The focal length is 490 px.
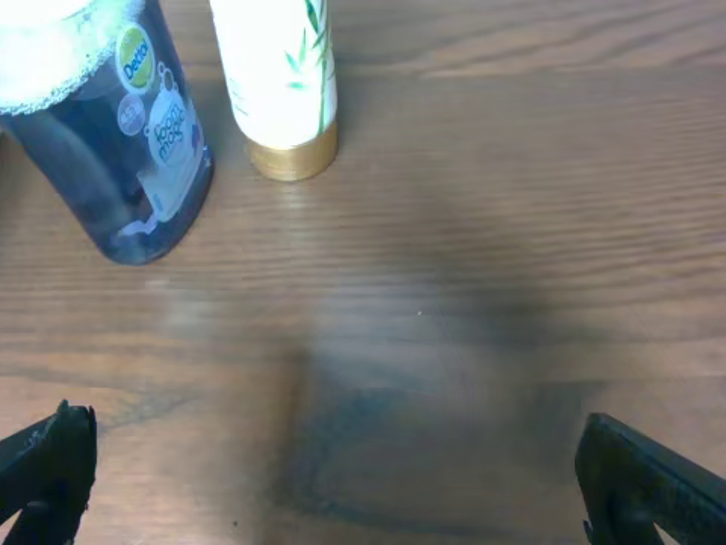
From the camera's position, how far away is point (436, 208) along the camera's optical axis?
233mm

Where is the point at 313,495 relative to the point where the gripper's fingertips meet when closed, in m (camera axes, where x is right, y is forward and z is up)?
(-0.012, 0.076, -0.044)

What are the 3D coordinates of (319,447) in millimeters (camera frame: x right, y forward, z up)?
(-16, 179, -64)

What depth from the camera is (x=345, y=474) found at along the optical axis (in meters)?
0.174

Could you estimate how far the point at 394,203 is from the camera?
23.5cm

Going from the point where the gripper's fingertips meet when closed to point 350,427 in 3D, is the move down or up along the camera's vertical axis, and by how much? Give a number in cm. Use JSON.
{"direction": "down", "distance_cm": 2.3}

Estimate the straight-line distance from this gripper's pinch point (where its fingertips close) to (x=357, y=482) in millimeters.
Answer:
88

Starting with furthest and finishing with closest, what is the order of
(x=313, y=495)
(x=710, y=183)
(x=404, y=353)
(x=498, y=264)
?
(x=710, y=183) → (x=498, y=264) → (x=404, y=353) → (x=313, y=495)

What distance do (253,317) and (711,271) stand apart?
196 mm

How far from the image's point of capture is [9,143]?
25.6cm

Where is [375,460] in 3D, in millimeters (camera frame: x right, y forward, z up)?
(4, 177, -68)

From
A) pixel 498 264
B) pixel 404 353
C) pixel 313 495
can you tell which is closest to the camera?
pixel 313 495

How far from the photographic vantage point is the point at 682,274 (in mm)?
215

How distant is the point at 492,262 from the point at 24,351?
0.202 meters

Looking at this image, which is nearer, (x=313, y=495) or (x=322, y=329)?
(x=313, y=495)

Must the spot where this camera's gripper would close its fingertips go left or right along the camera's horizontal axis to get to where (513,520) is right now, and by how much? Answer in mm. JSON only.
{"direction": "right", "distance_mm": 56}

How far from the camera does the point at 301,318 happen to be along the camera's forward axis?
0.204m

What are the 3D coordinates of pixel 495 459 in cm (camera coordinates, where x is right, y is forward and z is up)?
(4.7, 17.8, -6.7)

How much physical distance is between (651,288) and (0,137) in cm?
33.5

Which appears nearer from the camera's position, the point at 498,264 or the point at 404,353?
the point at 404,353

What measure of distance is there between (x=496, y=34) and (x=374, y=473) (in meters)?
0.260

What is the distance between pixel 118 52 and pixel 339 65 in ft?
0.504

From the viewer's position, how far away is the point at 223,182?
24.1cm

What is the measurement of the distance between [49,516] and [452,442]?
13.3 cm

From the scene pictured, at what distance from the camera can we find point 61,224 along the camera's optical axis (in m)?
0.228

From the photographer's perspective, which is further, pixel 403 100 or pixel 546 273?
pixel 403 100

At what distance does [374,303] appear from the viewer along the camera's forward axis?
8.19 inches
